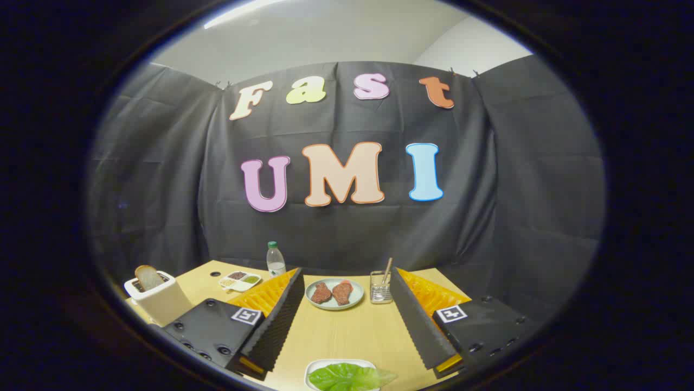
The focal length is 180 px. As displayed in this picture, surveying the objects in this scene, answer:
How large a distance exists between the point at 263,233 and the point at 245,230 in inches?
4.61

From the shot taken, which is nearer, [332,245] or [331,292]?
[331,292]

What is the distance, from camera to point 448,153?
31.36 inches

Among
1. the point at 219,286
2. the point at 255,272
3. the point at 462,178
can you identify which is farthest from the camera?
the point at 462,178

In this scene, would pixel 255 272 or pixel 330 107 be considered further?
pixel 330 107

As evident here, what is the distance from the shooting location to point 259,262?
85.2 cm

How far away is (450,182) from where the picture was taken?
79.6 centimetres

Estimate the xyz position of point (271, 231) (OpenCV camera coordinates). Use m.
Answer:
(-0.423, 0.174, 0.854)

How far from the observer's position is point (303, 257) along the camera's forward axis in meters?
0.852

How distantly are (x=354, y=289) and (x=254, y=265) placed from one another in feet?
2.059

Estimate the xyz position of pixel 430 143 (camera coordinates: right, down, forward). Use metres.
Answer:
(0.402, -0.345, 0.803)

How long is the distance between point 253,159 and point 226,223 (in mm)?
444

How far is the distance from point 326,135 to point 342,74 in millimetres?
501

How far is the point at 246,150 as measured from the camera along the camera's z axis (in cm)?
82.4

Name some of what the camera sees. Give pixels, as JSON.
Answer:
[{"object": "leafy greens", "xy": [349, 377]}]

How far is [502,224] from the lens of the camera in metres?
0.708

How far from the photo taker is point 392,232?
0.828 m

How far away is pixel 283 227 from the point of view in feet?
2.793
